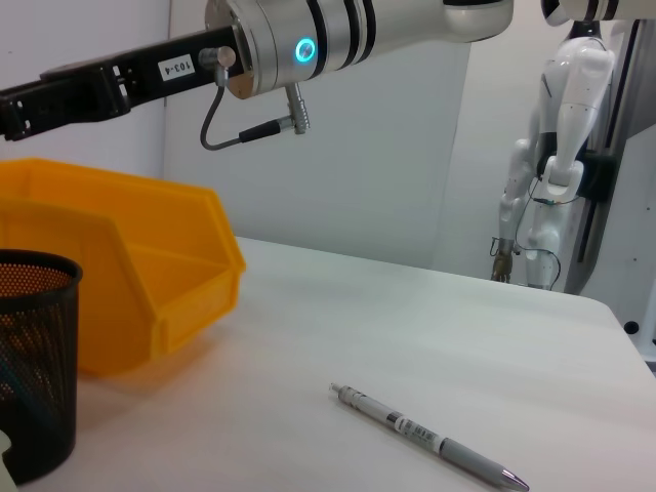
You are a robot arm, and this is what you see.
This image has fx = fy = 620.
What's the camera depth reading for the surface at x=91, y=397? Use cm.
Close to 41.3 centimetres.
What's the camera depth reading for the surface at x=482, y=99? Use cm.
Close to 242.5 centimetres.
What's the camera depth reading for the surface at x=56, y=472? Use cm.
Close to 33.5 centimetres.
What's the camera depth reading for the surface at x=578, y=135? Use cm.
Close to 174.4 centimetres.
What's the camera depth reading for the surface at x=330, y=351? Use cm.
Close to 52.7 centimetres.
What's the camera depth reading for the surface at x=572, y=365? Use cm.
Close to 55.8 centimetres.
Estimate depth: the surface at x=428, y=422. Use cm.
The surface at x=428, y=422 sits about 43.2 centimetres away.
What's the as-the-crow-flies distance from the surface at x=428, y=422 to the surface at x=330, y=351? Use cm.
Roughly 12.0 centimetres in a straight line.
